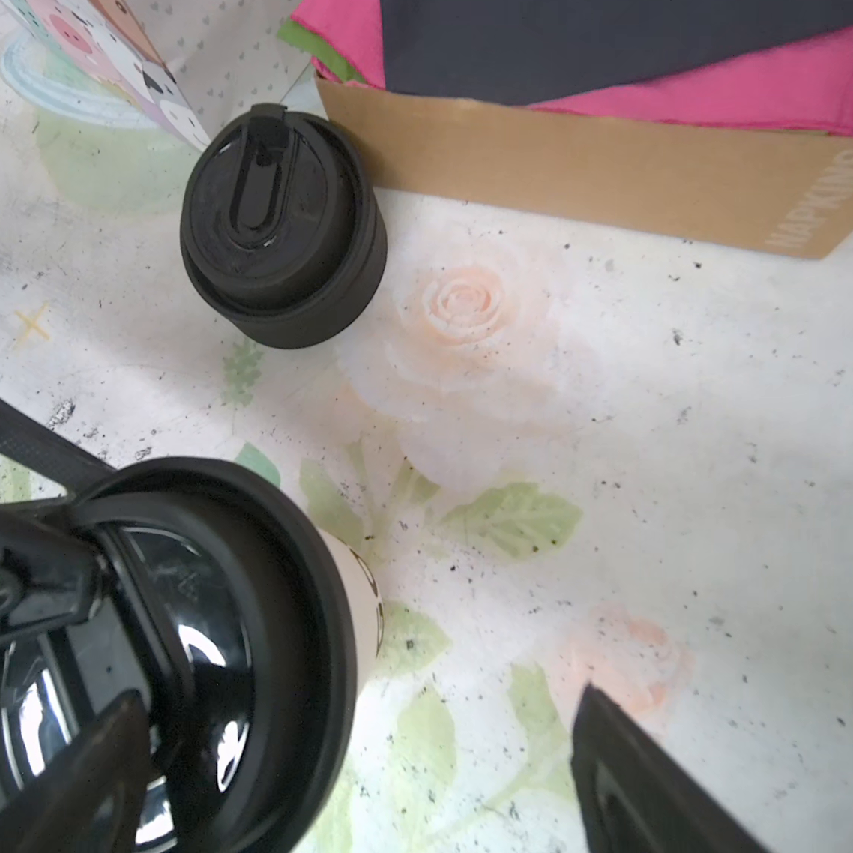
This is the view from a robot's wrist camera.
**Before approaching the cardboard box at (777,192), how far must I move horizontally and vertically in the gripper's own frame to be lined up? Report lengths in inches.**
right 5.5 inches, up 3.0 inches

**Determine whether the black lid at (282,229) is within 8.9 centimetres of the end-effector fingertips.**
nope

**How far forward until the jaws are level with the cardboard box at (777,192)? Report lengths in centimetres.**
around 12.4 centimetres

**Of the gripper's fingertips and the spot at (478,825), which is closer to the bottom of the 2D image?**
the spot at (478,825)

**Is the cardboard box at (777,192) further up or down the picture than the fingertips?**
up

